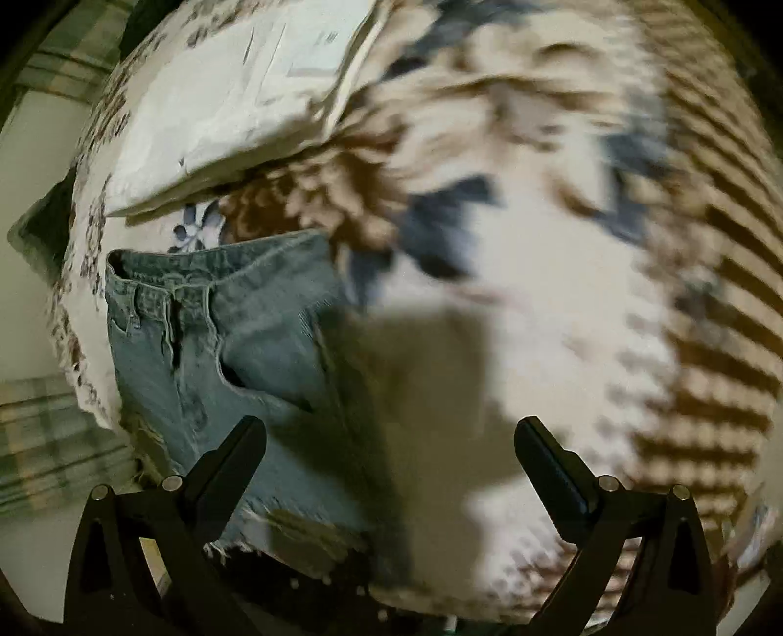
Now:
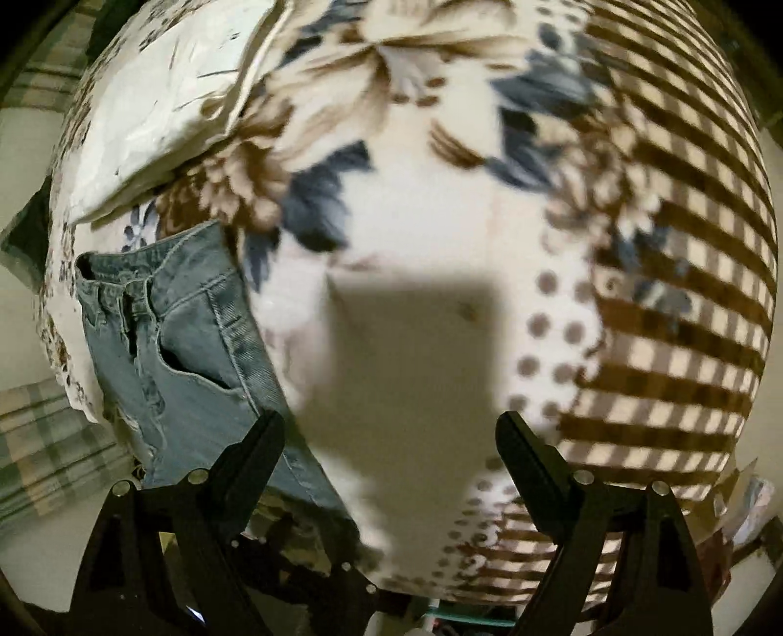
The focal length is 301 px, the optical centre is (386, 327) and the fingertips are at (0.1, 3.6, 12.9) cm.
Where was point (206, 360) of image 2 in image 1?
[286, 381]
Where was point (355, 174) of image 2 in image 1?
[480, 206]
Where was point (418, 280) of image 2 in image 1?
[538, 316]
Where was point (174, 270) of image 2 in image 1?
[263, 279]
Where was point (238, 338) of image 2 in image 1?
[336, 362]
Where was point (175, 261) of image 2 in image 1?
[267, 269]
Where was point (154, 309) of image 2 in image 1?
[215, 319]
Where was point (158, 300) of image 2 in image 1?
[224, 310]
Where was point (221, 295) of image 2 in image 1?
[324, 313]
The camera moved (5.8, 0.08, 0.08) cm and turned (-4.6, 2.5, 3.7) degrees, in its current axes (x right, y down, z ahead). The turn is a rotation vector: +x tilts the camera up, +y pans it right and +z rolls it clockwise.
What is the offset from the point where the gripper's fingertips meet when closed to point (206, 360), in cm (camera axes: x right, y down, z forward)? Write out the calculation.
Match in image 1: (286, 381)
Lens distortion: too large to triangulate
Depth ≈ 19.0 cm
Right of the camera ≈ -13.2 cm
Down from the camera ≈ 2.4 cm
From the fingertips = (right, down, depth) − fingertips = (-13.2, 2.4, 19.0) − (0.1, 3.6, 12.9) = (-13.3, -1.2, 6.1) cm
Would closing now pinch that exact spot? no
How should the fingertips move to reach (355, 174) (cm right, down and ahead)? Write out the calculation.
Match in image 1: (480, 206)
Lens distortion: too large to triangulate
Depth ≈ 14.7 cm
Right of the camera ≈ -1.7 cm
Down from the camera ≈ -8.3 cm
From the fingertips = (right, down, depth) − fingertips = (-1.7, -8.3, 14.7) − (0.1, 3.6, 12.9) = (-1.8, -11.9, 1.8) cm
Would closing now pinch that exact spot? no
